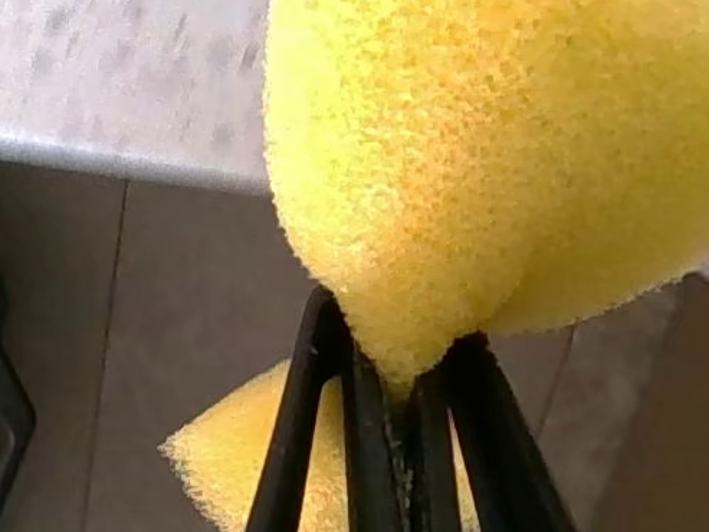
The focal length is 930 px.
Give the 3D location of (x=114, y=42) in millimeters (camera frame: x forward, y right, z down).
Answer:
(139, -36, -33)

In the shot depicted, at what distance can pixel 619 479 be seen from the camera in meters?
1.31

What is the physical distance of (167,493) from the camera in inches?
46.25

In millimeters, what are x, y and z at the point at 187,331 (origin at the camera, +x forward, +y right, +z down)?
(1107, -204, 78)

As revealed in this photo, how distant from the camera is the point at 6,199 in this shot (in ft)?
3.13

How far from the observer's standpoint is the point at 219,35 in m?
0.14

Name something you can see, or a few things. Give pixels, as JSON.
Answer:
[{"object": "sponge", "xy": [511, 94]}]

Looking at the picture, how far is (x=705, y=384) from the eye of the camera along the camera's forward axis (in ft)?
3.88

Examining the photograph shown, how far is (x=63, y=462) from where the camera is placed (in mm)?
1122

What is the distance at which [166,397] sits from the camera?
44.53 inches

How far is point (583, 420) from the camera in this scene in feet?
4.13
